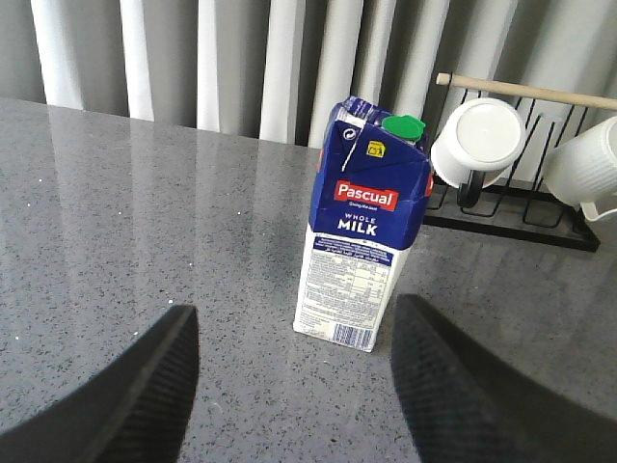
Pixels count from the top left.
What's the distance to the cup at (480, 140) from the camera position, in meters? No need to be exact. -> 0.54 meters.
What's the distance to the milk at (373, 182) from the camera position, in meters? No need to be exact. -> 0.35 meters.
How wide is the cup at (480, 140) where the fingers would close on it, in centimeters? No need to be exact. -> 12 centimeters.
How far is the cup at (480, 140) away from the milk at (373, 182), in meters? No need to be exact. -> 0.25 meters.
